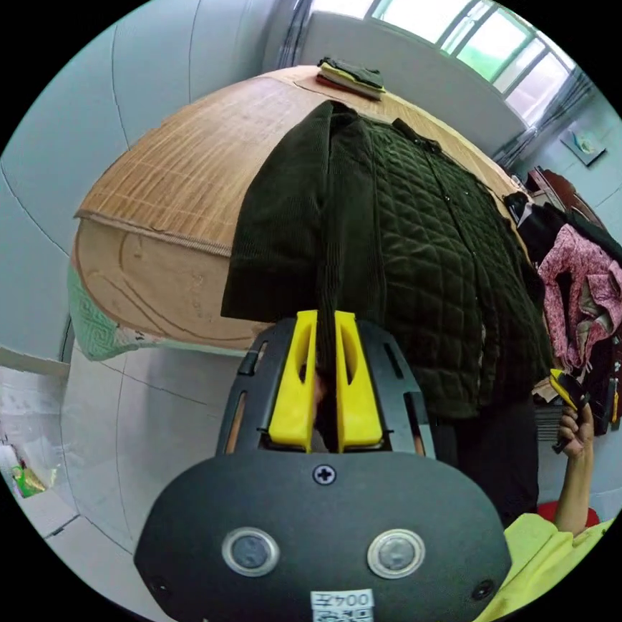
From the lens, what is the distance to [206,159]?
0.24 metres

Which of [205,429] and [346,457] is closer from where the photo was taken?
[346,457]

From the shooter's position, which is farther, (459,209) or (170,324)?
(459,209)

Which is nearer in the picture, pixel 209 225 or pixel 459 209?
pixel 209 225

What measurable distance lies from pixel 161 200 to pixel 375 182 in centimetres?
33.4

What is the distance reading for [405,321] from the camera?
0.23 meters

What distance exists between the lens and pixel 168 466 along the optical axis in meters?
0.51

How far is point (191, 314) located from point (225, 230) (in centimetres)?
12.2

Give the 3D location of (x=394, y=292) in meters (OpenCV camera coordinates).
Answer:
(0.099, -0.023, 0.228)

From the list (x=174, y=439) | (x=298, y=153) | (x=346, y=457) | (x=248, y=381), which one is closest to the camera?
(x=346, y=457)

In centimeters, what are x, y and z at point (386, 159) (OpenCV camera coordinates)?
(16.2, -33.8, 35.5)

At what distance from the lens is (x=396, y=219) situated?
286 millimetres

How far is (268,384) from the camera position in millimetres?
77

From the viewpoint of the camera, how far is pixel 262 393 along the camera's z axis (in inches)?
2.92

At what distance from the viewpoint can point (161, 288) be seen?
22.8 cm

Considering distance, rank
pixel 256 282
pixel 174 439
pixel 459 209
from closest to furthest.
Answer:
pixel 256 282, pixel 459 209, pixel 174 439

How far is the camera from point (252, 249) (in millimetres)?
197

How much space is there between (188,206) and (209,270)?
3.70 inches

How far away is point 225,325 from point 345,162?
30.7 centimetres

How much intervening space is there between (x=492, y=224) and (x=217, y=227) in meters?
0.67

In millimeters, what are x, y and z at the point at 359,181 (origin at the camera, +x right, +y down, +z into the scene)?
(71, -198, 267)

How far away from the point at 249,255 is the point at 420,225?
0.928 ft

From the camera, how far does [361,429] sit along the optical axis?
0.201 feet
